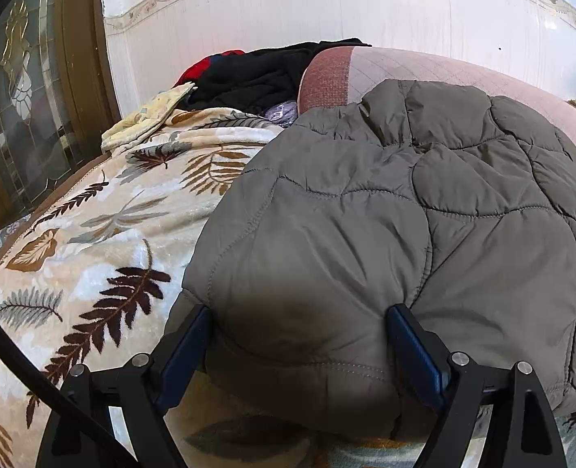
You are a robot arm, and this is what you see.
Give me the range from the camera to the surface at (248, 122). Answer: Looks like 442 mm.
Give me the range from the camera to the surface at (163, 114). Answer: Looks like 516 mm.
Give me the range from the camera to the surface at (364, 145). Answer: Looks like 178 mm.
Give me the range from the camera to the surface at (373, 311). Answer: Looks like 100 mm.
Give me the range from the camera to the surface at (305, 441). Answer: Looks like 109 mm.
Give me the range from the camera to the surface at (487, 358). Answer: Looks like 71 mm.
